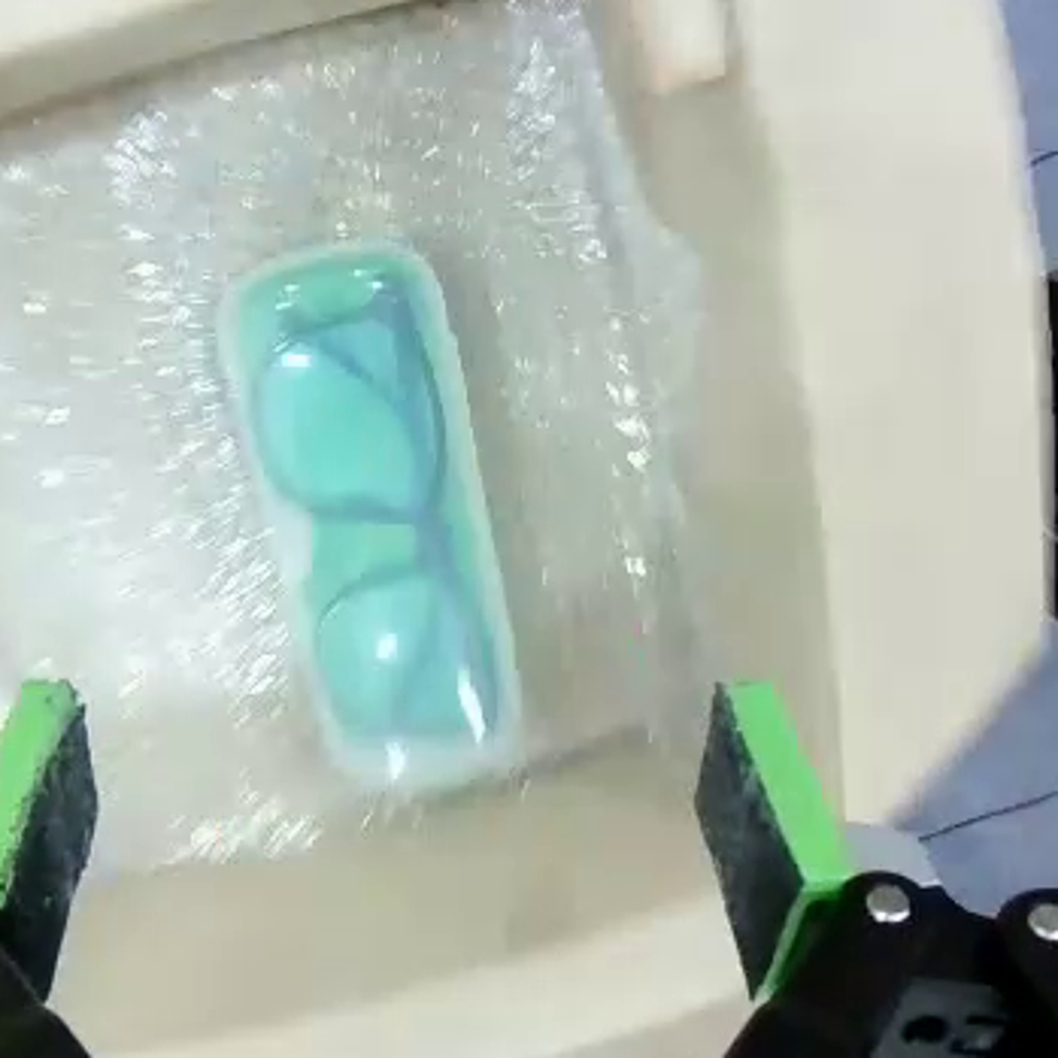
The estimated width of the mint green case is 0.05m.
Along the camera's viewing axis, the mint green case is 0.29m out.
